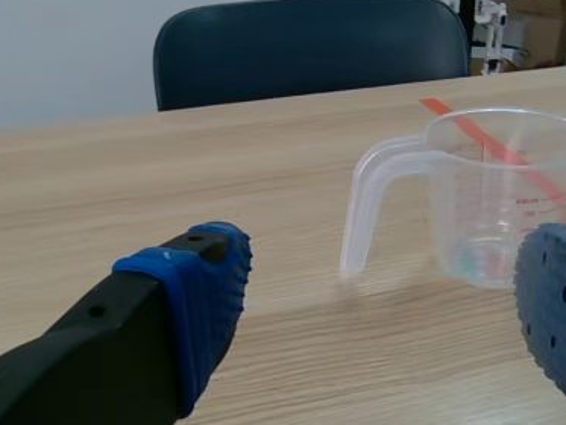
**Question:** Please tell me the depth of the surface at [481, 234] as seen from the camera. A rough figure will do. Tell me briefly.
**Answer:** The depth at the surface at [481, 234] is 0.32 m.

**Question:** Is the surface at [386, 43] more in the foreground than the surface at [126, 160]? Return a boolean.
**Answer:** False

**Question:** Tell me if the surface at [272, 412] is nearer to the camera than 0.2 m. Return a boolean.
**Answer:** False

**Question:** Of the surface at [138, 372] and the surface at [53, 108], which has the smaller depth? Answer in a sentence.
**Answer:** Of the surface at [138, 372] and the surface at [53, 108], the camera is closer to the surface at [138, 372].

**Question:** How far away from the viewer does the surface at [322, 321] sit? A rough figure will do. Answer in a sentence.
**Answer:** The surface at [322, 321] has a depth from the camera of 0.33 m.

